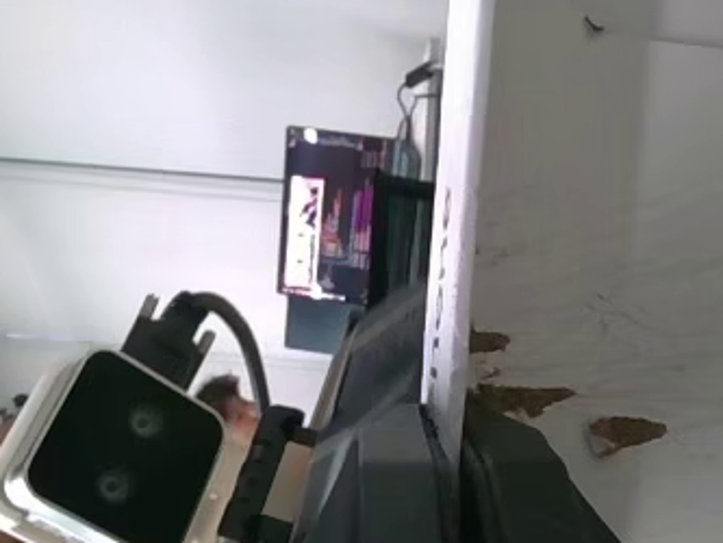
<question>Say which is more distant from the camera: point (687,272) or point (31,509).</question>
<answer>point (31,509)</answer>
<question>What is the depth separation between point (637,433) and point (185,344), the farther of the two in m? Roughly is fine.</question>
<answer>0.09 m</answer>
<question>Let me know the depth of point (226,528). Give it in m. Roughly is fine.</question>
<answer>0.18 m</answer>
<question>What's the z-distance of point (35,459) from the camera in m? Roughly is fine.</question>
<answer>0.19 m</answer>
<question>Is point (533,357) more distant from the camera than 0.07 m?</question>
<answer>yes</answer>
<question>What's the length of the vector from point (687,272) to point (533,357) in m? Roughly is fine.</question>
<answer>0.03 m</answer>
